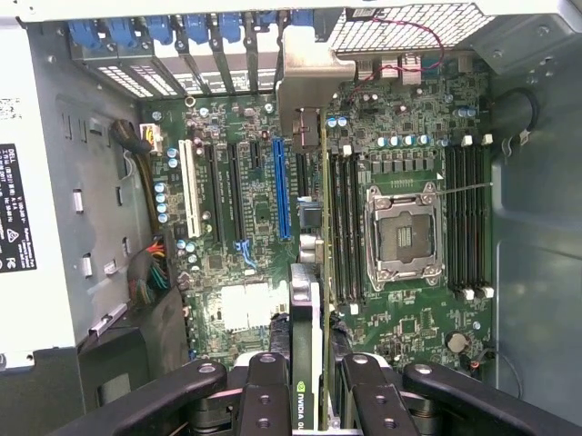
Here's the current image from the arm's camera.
Compared with the gpu @ column 305, row 318, the empty processor socket @ column 403, row 231 is farther from the lens by 21.6 cm.
Compared with the spot at column 14, row 41, the spot at column 436, row 29 is farther from the lens by 7.7 cm.
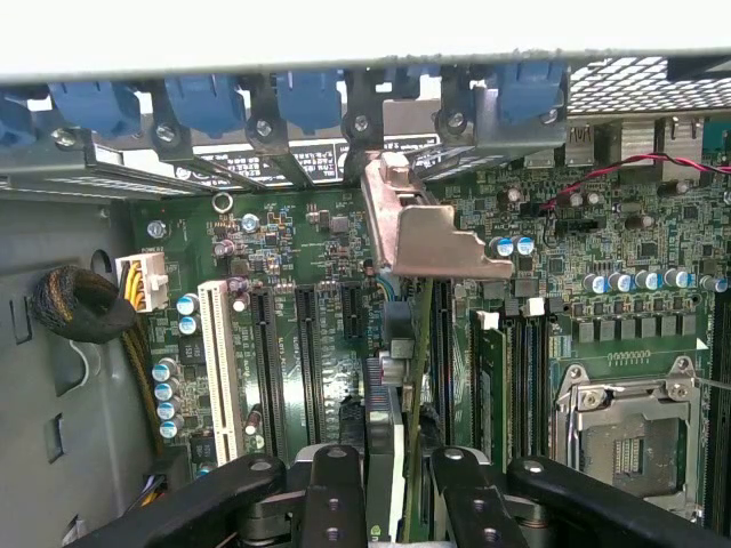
Compared with the blue clips @ column 308, row 97, the motherboard @ column 308, row 240 is farther from the lens by 12.2 cm.
